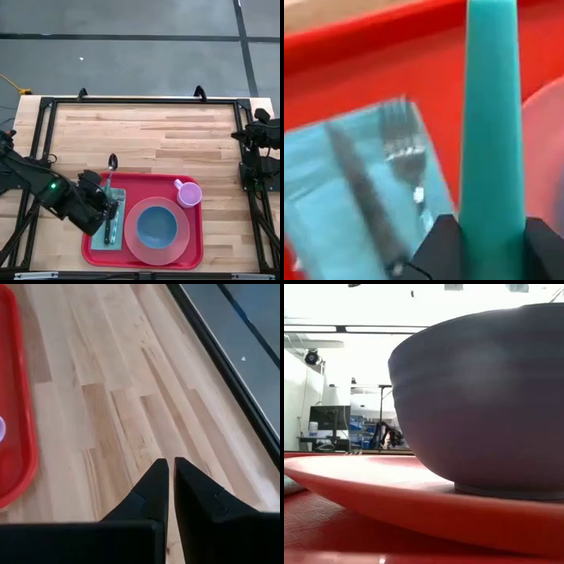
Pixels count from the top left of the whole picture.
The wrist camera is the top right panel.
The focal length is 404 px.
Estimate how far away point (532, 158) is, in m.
0.34
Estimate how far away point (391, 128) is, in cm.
31.3
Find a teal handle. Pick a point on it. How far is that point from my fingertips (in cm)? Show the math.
Where the fingertips would meet: at (503, 240), depth ~ 11.0 cm
Teal handle: at (492, 129), depth ~ 9.8 cm
Forward = object depth - fingertip depth = 9.8 - 11.0 = -1.2 cm
Right of the fingertips ~ -0.4 cm
Down from the fingertips ~ -2.9 cm
Total distance = sqrt(forward**2 + right**2 + down**2) = sqrt((-1.2)**2 + (-0.4)**2 + (-2.9)**2) = 3.2 cm
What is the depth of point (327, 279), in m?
0.29
